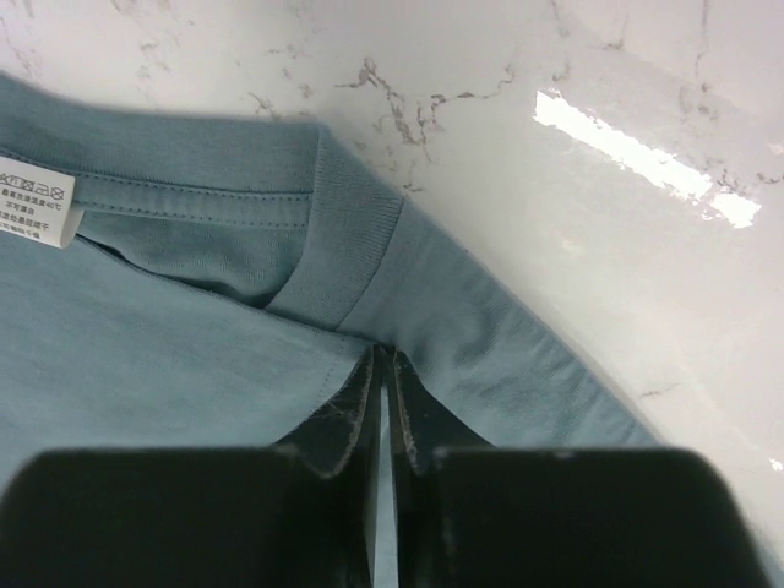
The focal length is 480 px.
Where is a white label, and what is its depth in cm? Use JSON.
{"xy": [37, 195], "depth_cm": 12.8}
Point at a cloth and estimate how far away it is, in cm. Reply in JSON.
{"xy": [238, 262], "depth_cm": 14.4}
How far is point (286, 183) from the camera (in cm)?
13.2
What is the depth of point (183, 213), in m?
0.140
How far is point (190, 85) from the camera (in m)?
0.128
